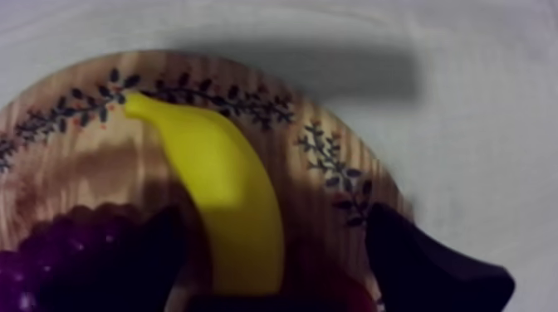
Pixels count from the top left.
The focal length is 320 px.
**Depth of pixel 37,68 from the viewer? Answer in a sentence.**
The distance from the camera to pixel 37,68 comes out to 133 mm.

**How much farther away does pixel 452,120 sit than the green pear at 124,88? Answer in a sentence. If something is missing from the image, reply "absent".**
absent

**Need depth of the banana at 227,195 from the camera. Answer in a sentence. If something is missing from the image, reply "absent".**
Measured from the camera, the banana at 227,195 is 122 mm away.

